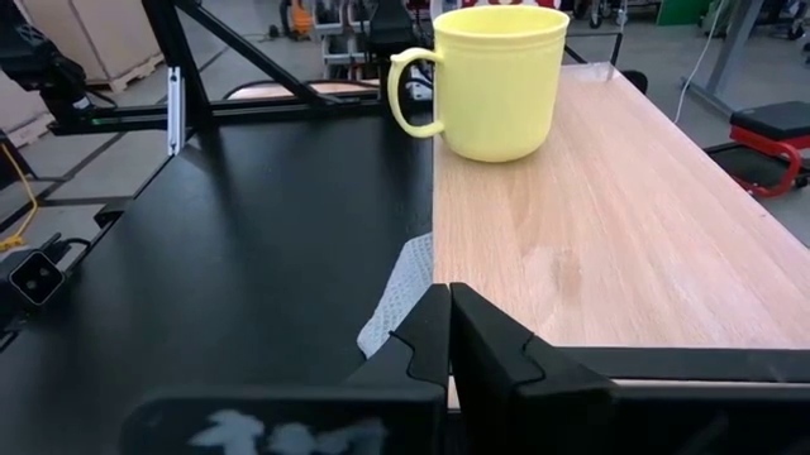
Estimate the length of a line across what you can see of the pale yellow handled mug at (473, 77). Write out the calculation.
Real size ≈ 11.1 cm
Edge pixels: (392, 63), (556, 92)
Apparent size = √((556 - 392)² + (92 - 63)²) = 167 px
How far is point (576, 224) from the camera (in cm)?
23.8
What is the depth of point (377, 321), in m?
0.356
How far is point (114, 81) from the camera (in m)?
3.195
